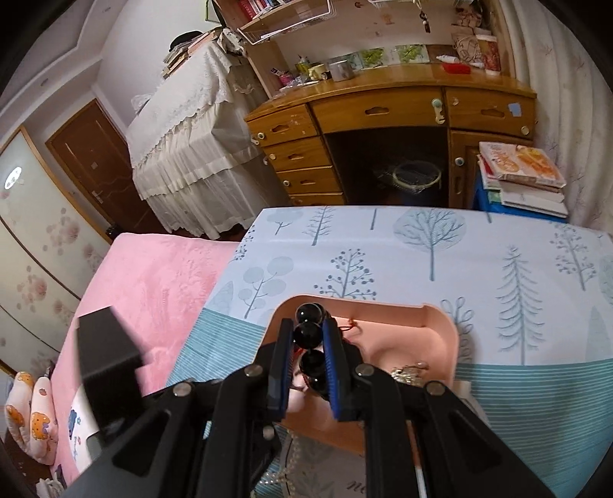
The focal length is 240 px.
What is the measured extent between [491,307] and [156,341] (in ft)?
2.428

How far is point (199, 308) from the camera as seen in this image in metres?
0.538

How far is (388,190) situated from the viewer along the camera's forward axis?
3.601 ft

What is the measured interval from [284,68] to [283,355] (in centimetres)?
143.9

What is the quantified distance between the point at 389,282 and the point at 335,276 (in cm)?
6.8

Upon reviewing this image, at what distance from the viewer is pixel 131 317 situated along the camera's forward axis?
0.663 metres

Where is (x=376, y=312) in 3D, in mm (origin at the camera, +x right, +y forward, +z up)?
(65, 211, -46)

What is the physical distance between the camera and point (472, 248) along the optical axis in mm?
231

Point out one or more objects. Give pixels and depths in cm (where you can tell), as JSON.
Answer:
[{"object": "black bead bracelet", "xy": [308, 334]}, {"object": "pink tray", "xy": [441, 318], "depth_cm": 16.9}]

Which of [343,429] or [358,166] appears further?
[358,166]

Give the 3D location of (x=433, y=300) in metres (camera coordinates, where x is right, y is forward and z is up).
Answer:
(0.133, 0.220, -0.039)

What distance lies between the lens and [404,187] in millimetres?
943

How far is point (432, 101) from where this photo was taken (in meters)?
0.539

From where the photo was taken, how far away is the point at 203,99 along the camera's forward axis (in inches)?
34.55

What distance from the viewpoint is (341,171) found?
101.7cm

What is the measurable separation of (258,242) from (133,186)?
312.9 cm

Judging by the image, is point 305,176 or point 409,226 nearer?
point 409,226

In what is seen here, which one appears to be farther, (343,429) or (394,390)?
(343,429)
